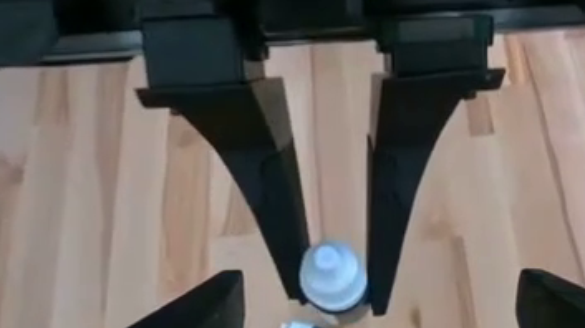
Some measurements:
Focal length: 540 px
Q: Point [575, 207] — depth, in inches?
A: Close to 17.6 inches.
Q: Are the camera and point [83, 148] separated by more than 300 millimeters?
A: Yes
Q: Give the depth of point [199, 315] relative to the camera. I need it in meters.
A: Around 0.082 meters.
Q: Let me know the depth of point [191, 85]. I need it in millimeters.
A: Roughly 136 millimeters from the viewpoint.
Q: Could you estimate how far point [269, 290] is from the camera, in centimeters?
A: Around 45.0 centimeters.
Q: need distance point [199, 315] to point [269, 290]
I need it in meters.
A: Estimated: 0.377 meters.
